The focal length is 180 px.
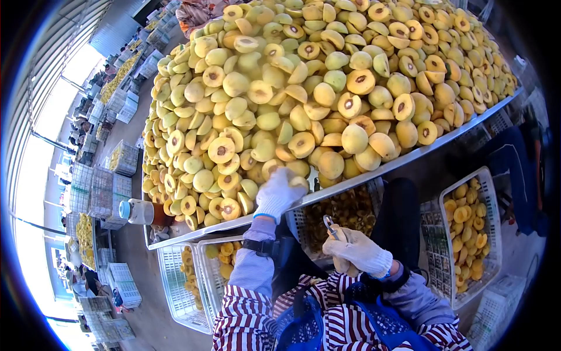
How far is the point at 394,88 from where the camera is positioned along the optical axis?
0.348m

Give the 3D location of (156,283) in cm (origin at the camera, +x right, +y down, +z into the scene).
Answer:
(-115.0, 103.0, 114.4)

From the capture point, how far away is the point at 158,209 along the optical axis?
65.9 cm

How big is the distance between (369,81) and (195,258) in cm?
94.8

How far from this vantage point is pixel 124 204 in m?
0.457

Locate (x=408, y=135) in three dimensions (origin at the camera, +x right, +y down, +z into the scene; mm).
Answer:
(308, -89, 343)

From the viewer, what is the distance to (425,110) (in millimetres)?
329

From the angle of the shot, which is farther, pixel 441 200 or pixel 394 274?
pixel 441 200

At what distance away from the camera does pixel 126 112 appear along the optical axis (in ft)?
6.797

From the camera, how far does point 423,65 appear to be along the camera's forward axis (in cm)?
34.8

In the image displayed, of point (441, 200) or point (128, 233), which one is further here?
point (128, 233)

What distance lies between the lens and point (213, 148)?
461 mm

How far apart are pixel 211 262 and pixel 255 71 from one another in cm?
80.2

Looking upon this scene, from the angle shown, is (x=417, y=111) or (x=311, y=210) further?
(x=311, y=210)

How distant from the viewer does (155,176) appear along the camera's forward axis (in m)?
0.648

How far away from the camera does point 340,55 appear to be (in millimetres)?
376

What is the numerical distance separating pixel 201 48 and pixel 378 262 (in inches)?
25.77

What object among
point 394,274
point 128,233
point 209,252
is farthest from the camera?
point 128,233

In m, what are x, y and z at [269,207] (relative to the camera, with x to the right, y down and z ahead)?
(-0.022, 0.072, 0.369)

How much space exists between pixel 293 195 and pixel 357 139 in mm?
194

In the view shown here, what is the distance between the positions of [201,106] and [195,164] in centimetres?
17.6

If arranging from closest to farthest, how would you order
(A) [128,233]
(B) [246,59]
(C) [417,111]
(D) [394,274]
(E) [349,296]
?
(D) [394,274], (E) [349,296], (C) [417,111], (B) [246,59], (A) [128,233]

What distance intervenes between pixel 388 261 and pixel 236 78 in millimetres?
529
